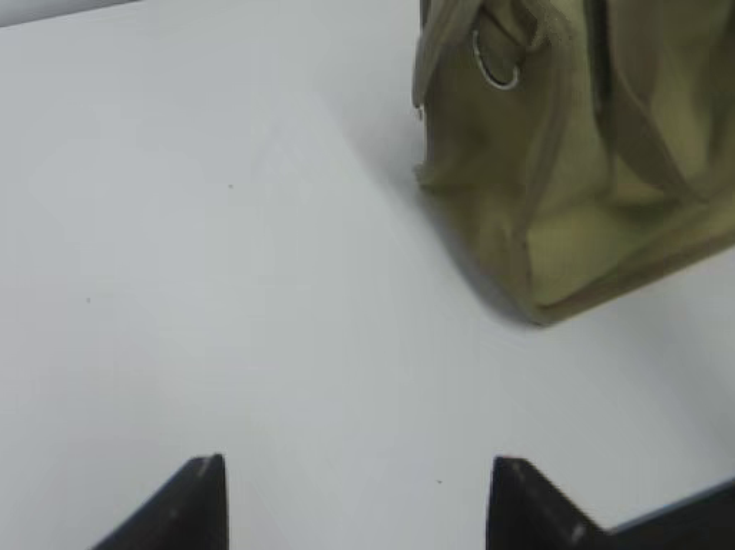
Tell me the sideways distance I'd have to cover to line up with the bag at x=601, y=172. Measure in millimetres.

133 to the right

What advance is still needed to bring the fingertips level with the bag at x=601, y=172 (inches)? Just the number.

11.0

